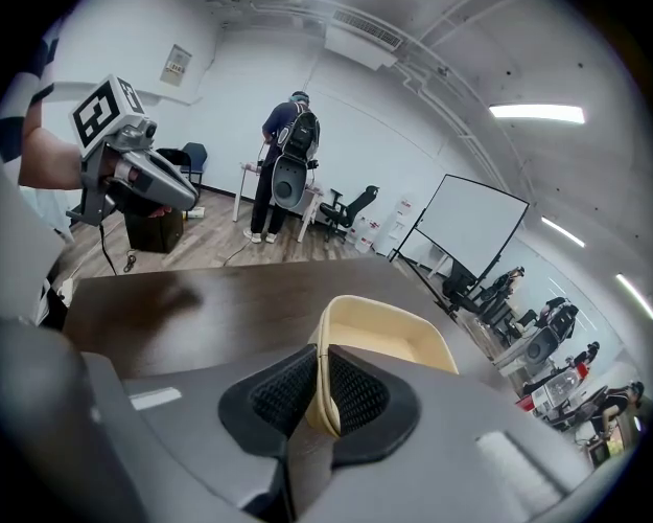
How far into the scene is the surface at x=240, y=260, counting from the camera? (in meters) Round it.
Somewhere near 1.44m.
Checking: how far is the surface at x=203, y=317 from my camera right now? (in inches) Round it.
7in or so.
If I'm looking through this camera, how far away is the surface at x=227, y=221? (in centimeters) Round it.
187cm, roughly.
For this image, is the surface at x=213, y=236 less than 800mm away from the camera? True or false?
false
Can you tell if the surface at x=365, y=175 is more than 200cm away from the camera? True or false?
true
